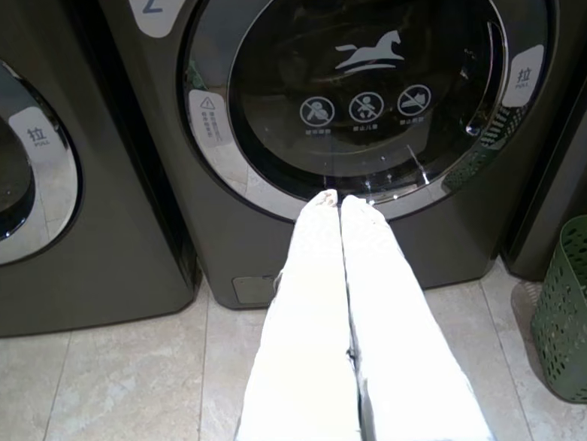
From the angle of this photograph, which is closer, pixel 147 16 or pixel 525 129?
pixel 147 16

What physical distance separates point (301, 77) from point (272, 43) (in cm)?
7.0

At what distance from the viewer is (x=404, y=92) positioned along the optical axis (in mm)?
768

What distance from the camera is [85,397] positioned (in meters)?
1.097

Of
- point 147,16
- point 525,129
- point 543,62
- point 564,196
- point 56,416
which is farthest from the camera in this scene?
point 56,416

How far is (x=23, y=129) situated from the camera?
75.2 cm

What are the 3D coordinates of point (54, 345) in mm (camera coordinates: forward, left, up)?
(1182, 580, -304)

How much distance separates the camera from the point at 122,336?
118.6 cm

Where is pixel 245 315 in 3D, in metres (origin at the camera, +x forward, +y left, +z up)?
(1.203, 0.117, -0.233)

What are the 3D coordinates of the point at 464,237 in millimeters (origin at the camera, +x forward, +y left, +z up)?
(1058, -369, -36)

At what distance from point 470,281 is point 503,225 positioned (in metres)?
0.211

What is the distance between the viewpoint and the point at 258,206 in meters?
0.903

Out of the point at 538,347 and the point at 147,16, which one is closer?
the point at 147,16

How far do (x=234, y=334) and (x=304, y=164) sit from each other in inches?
20.03

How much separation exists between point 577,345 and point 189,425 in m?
0.785

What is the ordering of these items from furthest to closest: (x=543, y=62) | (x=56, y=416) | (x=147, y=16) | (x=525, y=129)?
1. (x=56, y=416)
2. (x=525, y=129)
3. (x=543, y=62)
4. (x=147, y=16)

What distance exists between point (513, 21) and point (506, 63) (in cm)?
6.6

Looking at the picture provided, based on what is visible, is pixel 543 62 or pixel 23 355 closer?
pixel 543 62

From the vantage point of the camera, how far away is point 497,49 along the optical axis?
0.724m

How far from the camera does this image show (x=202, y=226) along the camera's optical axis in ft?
3.160

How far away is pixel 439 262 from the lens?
111.5cm

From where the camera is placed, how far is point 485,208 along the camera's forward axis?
99.4 centimetres

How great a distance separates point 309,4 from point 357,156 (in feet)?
0.922
